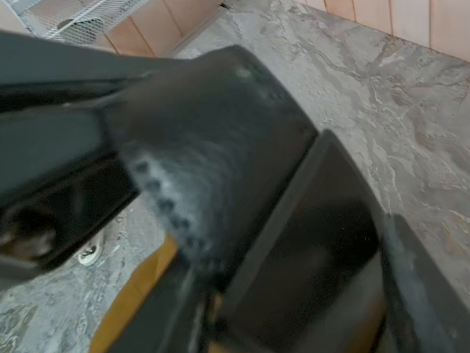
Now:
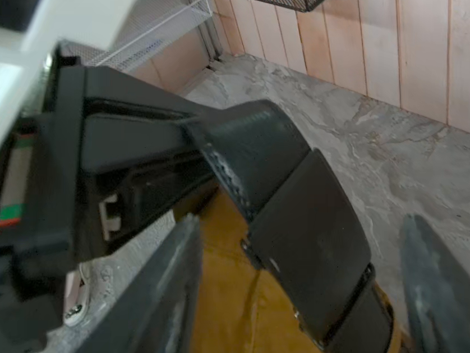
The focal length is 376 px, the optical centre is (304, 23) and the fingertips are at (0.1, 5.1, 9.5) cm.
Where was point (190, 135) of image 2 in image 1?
[108, 127]
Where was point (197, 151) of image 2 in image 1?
[118, 154]
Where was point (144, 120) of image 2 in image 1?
[25, 113]
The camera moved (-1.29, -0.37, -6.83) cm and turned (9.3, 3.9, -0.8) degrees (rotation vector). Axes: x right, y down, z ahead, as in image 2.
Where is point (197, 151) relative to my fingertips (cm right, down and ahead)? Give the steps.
Match in image 1: (118, 154)
Lens distortion: small
Corrected for the turn = (118, 154) rotated by (-9.3, -3.9, 0.8) degrees = (67, 231)
Shift in x = 67 - 197 = -130 px
Pixels from centre = 67 - 304 = -237 px
Depth = (focal length × move right - pixels from centre × move ahead) / shift = (376 × (-1.29) - (-237) × (-6.83)) / (-130) = (-485.04 - 1618.71) / (-130) = -2103.75 / (-130) = 16.2 cm
Right of the camera ≈ -4.6 cm
Down from the camera ≈ 5.1 cm
From the fingertips = (right, down, depth) - fingertips = (-4.6, 5.1, 16.2) - (0.1, 5.1, 9.5) = (-4.7, 0.0, 6.7) cm
If I closed now, would that point be between the fingertips? no
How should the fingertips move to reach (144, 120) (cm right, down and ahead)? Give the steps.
Match in image 1: (25, 113)
Lens distortion: small
Corrected for the turn = (25, 113) rotated by (-9.3, -3.9, 0.8) degrees = (-36, 184)
Shift in x = -36 - 144 = -180 px
Pixels from centre = -36 - 304 = -340 px
Depth = (focal length × move right - pixels from centre × move ahead) / shift = (376 × (-1.29) - (-340) × (-6.83)) / (-180) = (-485.04 - 2322.2) / (-180) = -2807.24 / (-180) = 15.6 cm
Right of the camera ≈ -6.6 cm
Down from the camera ≈ 3.7 cm
From the fingertips = (right, down, depth) - fingertips = (-6.6, 3.7, 15.6) - (0.1, 5.1, 9.5) = (-6.7, -1.4, 6.1) cm
If I closed now, would that point be between the fingertips? no
